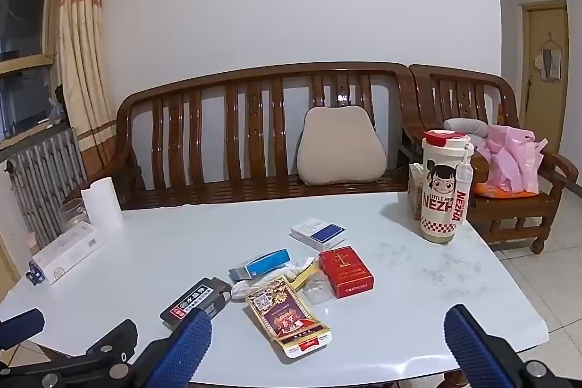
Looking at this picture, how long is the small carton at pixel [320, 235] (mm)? Somewhere around 94 millimeters.
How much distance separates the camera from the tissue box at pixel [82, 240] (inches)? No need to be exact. The camera is 19 inches from the tissue box at pixel [82, 240].
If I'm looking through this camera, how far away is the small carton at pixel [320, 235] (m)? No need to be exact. Estimated at 0.51 meters.
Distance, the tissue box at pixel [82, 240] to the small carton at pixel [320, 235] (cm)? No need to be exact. 54 centimeters or so.
